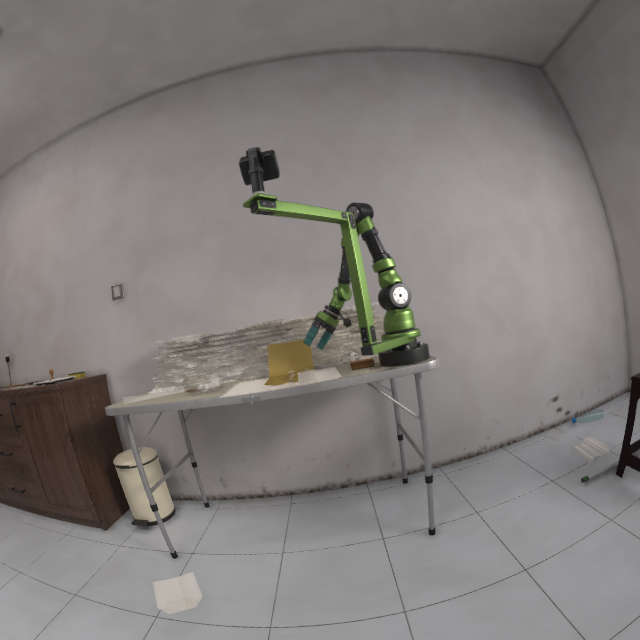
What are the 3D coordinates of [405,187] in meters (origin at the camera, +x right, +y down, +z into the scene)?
(0.450, -0.697, 1.546)

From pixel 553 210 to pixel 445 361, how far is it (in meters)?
1.204

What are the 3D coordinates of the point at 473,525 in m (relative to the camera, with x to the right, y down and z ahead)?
(0.592, 0.793, 0.959)

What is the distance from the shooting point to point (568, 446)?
1248 millimetres

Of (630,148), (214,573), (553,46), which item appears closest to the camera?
(214,573)

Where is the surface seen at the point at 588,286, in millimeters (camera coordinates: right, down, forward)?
(1706, -213, 1526)

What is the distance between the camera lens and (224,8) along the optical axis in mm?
1068

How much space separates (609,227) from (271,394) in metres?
2.409

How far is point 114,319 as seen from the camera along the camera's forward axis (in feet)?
5.088

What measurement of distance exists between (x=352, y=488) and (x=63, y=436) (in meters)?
1.494

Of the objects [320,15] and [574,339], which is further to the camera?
[574,339]

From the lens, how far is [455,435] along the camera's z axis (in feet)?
4.994

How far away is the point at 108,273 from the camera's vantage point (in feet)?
5.104

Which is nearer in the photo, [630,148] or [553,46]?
[630,148]

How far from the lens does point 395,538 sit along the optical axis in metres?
1.017

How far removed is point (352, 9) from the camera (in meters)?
1.208

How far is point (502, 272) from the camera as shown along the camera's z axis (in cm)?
153.4

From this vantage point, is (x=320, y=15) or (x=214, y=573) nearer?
(x=214, y=573)

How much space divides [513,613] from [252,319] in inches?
62.02

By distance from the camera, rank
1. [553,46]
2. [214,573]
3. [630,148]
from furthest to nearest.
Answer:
[553,46] → [630,148] → [214,573]

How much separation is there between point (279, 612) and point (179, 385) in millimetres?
995

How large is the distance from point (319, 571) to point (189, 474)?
964 millimetres

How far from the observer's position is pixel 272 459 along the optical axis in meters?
1.530
